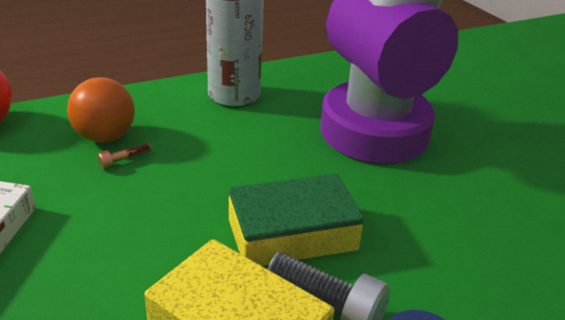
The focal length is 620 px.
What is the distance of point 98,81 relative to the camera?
527mm

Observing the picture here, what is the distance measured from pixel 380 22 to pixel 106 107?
0.235 meters

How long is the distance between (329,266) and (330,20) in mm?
220

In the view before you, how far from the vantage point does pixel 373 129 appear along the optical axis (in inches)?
20.78

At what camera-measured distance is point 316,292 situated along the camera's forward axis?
38.8cm

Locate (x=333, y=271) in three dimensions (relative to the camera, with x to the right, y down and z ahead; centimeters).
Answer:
(3.6, 7.8, 43.5)

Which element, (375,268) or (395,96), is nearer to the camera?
(375,268)

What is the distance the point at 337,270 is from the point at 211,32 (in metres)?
0.262

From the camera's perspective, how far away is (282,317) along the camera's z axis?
357 millimetres

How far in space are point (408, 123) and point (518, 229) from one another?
126 mm

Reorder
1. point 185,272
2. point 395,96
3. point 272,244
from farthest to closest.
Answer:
1. point 395,96
2. point 272,244
3. point 185,272

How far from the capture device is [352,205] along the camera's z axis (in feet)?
1.466

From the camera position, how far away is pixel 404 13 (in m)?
0.478

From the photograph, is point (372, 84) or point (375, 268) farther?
point (372, 84)

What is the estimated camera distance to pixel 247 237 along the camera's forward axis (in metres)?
0.415

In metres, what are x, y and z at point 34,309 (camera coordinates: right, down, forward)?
(-0.158, 0.095, 0.395)

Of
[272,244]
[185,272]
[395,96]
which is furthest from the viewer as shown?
[395,96]

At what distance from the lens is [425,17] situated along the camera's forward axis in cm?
47.9

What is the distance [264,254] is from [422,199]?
0.153 m

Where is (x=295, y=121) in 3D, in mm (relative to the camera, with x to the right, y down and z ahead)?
(13, -37, 599)

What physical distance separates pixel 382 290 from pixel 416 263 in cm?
8.3

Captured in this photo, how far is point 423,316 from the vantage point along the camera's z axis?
0.809 ft

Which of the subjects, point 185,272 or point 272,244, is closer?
point 185,272
